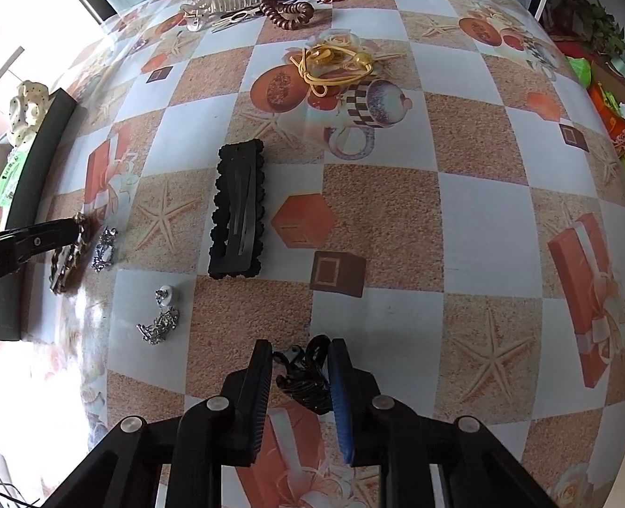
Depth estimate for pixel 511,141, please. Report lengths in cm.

Pixel 511,141 appears at a camera distance of 14.5 cm.

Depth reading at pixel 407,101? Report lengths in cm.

The depth of pixel 407,101 is 16.2 cm.

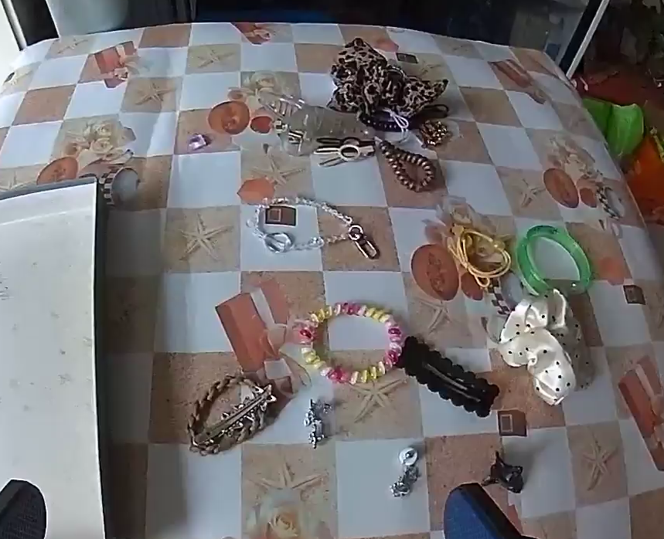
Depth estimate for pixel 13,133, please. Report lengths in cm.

Pixel 13,133 appears at a camera distance of 41.8 cm.

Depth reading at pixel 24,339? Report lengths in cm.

The depth of pixel 24,339 is 30.2 cm.

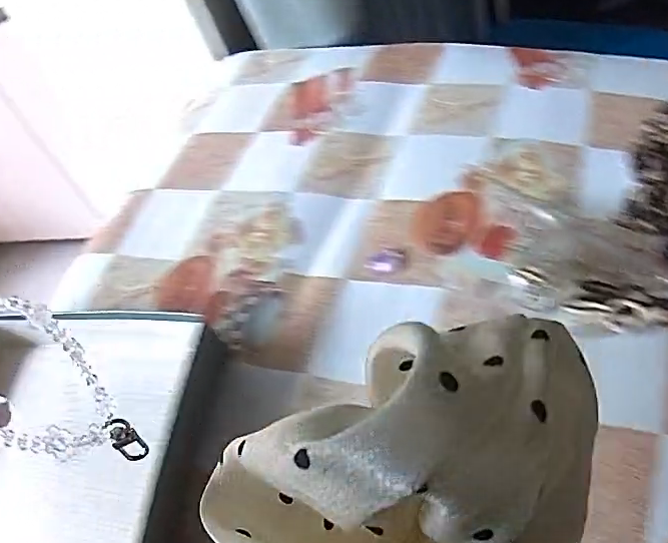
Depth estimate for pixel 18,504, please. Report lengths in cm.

Pixel 18,504 appears at a camera distance of 33.7 cm.

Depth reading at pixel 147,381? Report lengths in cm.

The depth of pixel 147,381 is 36.2 cm.

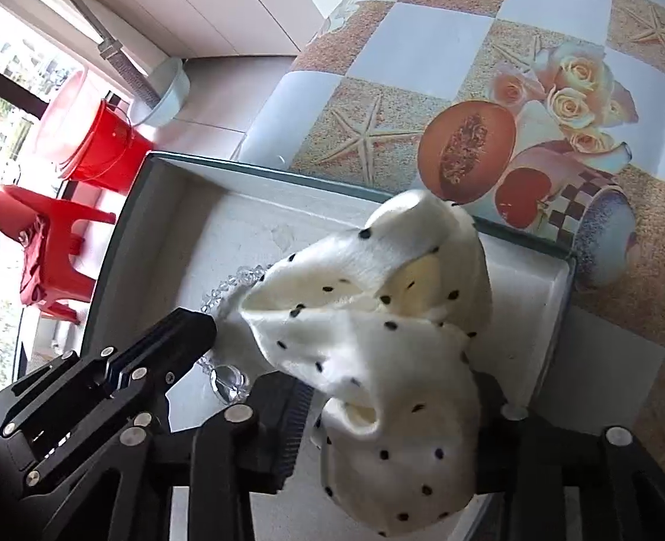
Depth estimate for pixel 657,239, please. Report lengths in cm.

Pixel 657,239 appears at a camera distance of 10.0 cm.

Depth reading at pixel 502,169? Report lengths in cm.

The depth of pixel 502,169 is 13.4 cm.

